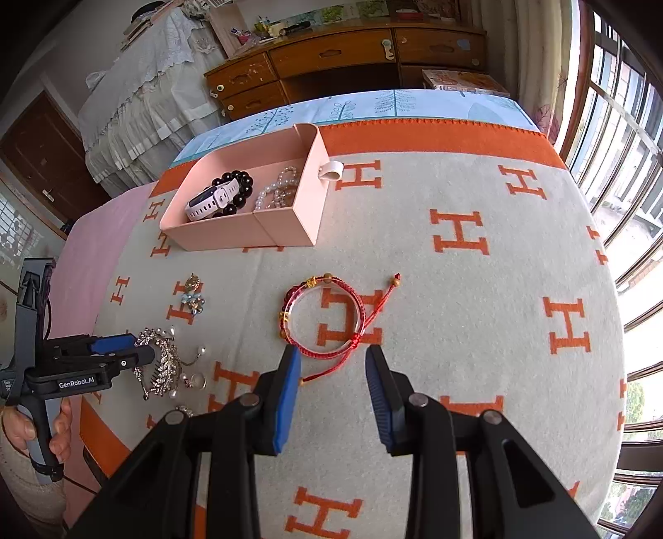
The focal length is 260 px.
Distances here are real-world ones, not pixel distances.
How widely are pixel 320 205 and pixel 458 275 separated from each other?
5.23 inches

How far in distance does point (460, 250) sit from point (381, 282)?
0.069 m

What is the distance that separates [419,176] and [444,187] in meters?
0.028

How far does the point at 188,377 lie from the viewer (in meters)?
0.190

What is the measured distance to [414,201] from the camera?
0.208 m

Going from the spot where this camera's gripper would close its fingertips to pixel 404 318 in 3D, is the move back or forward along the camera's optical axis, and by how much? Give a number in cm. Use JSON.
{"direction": "forward", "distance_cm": 3.9}

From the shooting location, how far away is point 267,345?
186 mm

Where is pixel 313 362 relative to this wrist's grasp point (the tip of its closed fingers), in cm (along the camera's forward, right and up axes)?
(4.2, -1.4, -1.7)

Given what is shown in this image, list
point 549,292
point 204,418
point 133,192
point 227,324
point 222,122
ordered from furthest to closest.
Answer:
point 222,122
point 133,192
point 227,324
point 549,292
point 204,418

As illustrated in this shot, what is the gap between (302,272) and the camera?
8.08 inches

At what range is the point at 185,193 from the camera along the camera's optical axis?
0.258 m

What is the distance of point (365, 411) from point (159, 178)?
5.755 feet

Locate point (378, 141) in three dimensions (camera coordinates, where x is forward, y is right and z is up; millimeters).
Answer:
(258, 53, 168)

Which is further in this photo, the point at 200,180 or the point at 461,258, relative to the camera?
the point at 200,180

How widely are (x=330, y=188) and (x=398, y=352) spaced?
168 millimetres

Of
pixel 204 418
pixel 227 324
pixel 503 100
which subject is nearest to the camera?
pixel 204 418

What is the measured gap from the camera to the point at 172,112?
849mm

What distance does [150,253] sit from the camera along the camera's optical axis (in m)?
0.288

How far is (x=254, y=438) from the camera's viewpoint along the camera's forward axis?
6.5cm

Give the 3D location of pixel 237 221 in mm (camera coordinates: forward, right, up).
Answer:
(194, -79, 53)

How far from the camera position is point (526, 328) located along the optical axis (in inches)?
5.48

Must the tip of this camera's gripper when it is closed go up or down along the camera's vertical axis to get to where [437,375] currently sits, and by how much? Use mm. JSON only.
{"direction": "down", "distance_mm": 21}

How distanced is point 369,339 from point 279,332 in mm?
69

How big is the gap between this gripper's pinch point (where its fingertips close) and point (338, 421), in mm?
56

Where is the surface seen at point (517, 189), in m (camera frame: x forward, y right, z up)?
(0.186, 0.181, 0.094)

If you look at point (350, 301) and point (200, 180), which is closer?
point (350, 301)

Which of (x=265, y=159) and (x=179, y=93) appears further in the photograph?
(x=179, y=93)
